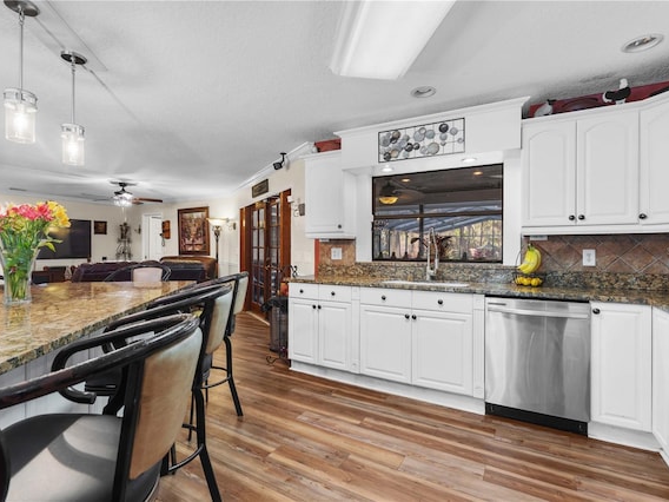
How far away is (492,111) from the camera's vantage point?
8.85ft

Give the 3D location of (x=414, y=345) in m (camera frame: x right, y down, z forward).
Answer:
(0.62, 0.75, 2.77)

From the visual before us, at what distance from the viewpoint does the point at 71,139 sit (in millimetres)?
2088

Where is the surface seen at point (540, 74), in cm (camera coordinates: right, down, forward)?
(139, -119, 239)

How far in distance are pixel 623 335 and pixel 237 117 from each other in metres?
3.32

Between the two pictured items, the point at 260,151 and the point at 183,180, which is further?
the point at 183,180

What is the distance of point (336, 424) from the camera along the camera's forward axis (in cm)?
238

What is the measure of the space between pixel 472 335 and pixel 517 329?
11.7 inches

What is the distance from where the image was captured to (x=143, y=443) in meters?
0.71

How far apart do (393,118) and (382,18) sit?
1592 mm

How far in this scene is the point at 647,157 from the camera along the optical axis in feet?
7.51

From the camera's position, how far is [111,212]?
9145mm

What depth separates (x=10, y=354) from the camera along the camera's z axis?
33.0 inches

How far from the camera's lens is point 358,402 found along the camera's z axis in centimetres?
274

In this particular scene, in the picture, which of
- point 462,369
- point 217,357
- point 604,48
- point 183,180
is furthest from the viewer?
point 183,180

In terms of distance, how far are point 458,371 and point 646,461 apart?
3.56 ft

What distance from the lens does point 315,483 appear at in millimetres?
1791

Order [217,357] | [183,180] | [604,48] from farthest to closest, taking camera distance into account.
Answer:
[183,180] > [217,357] > [604,48]

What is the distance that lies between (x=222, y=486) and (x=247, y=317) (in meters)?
4.04

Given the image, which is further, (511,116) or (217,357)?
(217,357)

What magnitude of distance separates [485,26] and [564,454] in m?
2.45

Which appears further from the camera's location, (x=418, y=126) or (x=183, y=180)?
(x=183, y=180)

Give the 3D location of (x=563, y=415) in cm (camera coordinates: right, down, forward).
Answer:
(149, 107, 230)
